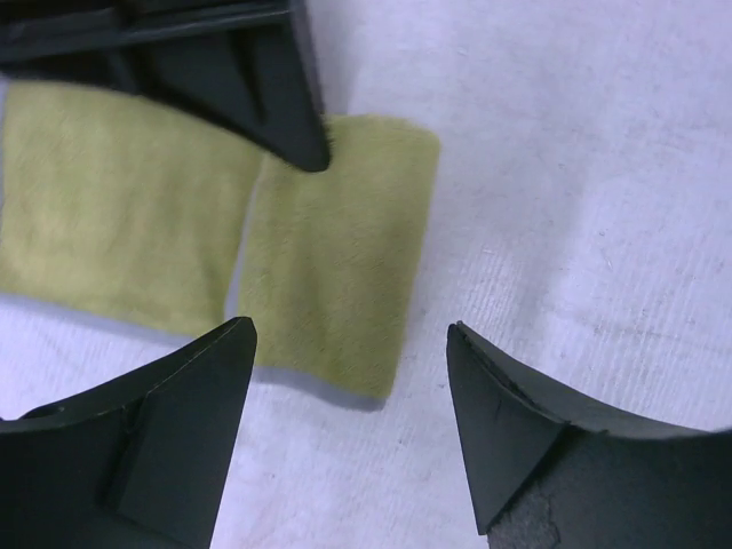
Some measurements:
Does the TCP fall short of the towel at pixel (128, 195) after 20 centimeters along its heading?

No.

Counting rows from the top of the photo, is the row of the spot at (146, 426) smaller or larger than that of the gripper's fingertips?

Larger.

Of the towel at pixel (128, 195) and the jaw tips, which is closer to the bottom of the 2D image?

The jaw tips.

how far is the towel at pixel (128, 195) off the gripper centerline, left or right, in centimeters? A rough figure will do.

12 to the left

